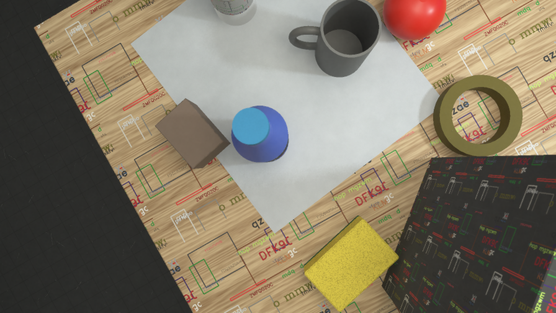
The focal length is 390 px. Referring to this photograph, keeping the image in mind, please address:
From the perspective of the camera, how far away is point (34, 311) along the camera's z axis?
4.361ft

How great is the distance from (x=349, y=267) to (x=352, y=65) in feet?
0.847

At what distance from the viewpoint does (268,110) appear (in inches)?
15.49

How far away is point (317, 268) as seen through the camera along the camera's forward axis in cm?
50.3

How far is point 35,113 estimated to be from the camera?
4.387 ft

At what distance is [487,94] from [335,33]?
226mm

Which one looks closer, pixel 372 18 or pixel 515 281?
pixel 515 281

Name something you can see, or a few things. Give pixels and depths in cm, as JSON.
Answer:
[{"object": "mug", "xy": [344, 35], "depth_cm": 53.8}, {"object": "block", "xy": [192, 134], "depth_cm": 48.7}, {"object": "bottle", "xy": [257, 131], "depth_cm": 31.3}]

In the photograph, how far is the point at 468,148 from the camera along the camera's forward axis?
1.678ft

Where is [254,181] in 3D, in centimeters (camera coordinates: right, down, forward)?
(-3.3, 3.4, 54.4)

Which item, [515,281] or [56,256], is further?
[56,256]

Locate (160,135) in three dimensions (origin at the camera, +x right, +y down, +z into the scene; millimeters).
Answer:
(-168, -30, 552)

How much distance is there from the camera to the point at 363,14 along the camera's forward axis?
0.465 meters

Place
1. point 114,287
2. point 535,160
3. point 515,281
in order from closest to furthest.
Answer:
1. point 515,281
2. point 535,160
3. point 114,287

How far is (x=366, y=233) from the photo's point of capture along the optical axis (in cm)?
50.2

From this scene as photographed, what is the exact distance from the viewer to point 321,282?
50.3 cm

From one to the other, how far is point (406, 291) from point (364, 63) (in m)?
0.302

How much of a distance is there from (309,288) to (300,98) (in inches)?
10.50
